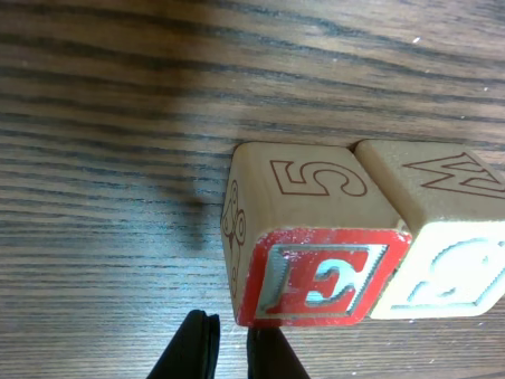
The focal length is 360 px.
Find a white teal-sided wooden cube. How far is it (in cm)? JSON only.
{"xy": [484, 230], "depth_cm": 6.8}
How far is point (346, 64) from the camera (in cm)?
7.7
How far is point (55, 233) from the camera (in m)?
0.097
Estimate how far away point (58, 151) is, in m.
0.083
